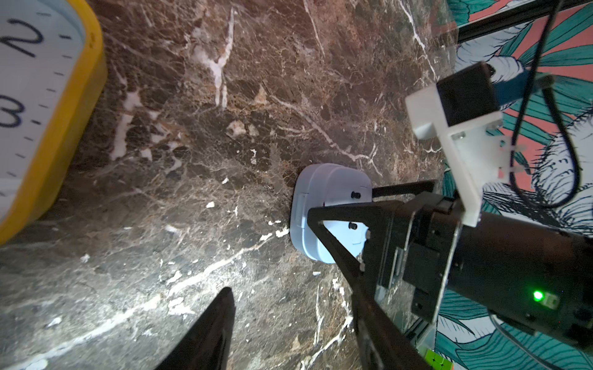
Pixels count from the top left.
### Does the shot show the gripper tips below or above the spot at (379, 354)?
The gripper tips appear above the spot at (379, 354) in the shot.

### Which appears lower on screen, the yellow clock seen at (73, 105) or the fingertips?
The fingertips are lower in the frame.

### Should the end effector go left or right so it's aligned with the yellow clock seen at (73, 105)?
My answer: left.

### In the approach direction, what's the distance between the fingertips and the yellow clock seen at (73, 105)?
1.9 cm ahead.

